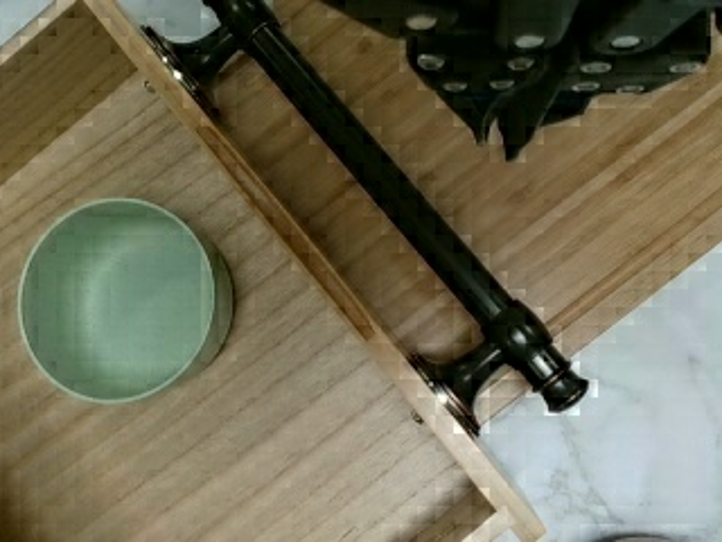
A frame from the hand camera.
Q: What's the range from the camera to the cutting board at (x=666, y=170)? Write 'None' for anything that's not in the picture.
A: 0.419 m.
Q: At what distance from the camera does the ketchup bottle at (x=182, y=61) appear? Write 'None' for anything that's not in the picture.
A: None
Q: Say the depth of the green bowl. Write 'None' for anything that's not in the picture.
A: 0.419 m.
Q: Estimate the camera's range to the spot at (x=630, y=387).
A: 0.422 m.
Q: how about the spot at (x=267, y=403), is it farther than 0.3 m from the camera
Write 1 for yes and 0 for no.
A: 1
